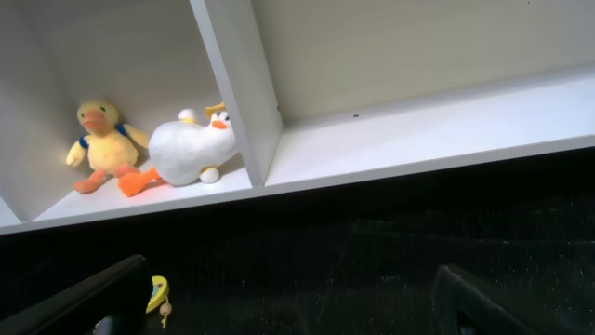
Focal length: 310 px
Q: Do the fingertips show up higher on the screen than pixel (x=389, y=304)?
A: Yes.
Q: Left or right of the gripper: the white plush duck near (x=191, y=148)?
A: It's left for the white plush duck near (x=191, y=148).
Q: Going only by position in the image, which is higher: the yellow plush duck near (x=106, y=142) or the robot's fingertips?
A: The yellow plush duck near (x=106, y=142) is higher in the image.
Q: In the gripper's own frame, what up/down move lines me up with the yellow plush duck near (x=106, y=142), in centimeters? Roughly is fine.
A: Move 10 cm down.
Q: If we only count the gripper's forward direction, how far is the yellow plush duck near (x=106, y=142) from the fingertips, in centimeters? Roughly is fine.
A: 32 cm more.
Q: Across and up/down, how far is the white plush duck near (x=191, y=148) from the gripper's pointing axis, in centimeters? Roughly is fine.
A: Move the gripper 12 cm left and 7 cm down.
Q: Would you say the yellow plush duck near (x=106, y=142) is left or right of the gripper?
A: Easy: left.
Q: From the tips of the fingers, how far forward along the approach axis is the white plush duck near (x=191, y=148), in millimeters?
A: 237 mm.
